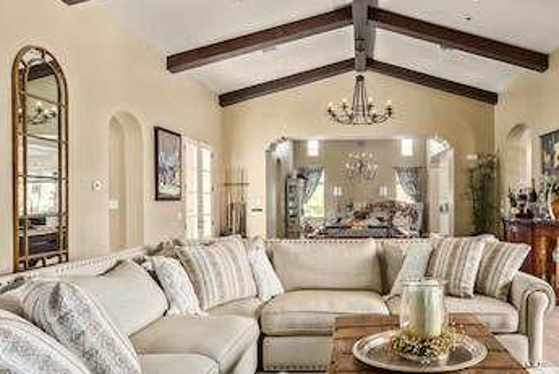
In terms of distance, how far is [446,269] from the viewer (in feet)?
11.4

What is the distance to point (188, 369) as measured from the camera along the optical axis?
2.23 meters

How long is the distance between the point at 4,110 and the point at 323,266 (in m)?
2.49

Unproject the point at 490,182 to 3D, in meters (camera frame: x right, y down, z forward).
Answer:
(3.77, -0.09, 8.28)

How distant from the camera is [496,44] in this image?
6.02 m

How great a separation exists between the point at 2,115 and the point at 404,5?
423 cm

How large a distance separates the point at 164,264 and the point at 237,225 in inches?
223

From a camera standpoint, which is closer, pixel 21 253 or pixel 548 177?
pixel 21 253

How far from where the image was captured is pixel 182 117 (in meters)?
7.20

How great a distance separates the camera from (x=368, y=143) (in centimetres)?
1368

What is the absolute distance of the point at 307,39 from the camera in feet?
23.4

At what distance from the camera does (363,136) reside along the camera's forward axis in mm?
8790

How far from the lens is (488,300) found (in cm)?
328

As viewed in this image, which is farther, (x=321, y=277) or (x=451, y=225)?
(x=451, y=225)

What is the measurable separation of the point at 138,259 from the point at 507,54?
510 centimetres

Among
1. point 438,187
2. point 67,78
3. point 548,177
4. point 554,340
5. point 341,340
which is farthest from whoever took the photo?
point 438,187

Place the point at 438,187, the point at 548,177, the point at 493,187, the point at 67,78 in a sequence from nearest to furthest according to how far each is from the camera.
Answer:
the point at 67,78, the point at 548,177, the point at 493,187, the point at 438,187

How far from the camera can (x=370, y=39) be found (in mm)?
7411

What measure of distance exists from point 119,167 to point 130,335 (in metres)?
3.43

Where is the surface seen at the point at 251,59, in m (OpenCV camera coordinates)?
(-0.36, -1.89, 7.54)

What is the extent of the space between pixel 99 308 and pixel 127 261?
1.36 m

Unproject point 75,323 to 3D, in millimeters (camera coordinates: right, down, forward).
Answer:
(-720, 497, 1931)

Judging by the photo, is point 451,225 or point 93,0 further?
point 451,225
